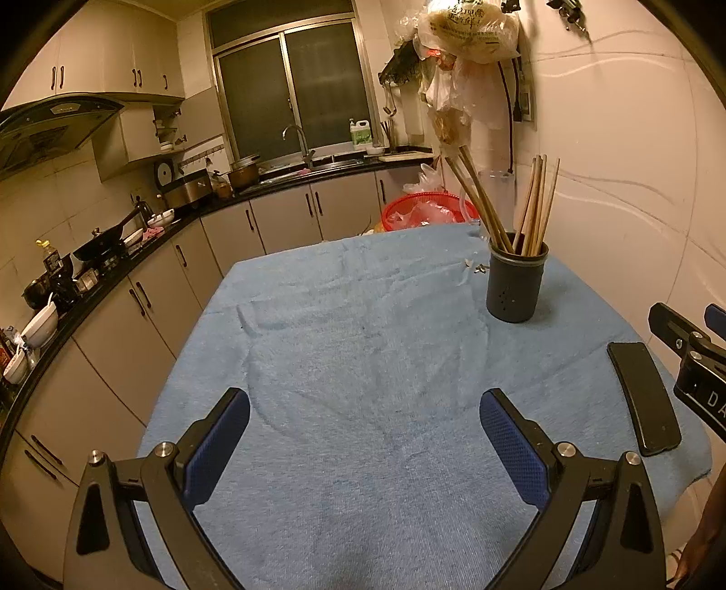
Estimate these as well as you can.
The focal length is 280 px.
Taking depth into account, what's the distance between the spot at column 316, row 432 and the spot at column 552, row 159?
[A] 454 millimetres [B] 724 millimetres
B
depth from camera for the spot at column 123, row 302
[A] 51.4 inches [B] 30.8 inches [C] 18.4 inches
B
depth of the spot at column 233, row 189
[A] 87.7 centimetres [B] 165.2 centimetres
B
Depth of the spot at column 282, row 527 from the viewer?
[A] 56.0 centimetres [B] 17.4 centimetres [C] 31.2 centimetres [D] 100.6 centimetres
B
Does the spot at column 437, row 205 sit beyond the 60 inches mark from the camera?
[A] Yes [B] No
B
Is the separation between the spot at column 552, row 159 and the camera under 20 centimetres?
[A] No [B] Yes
A
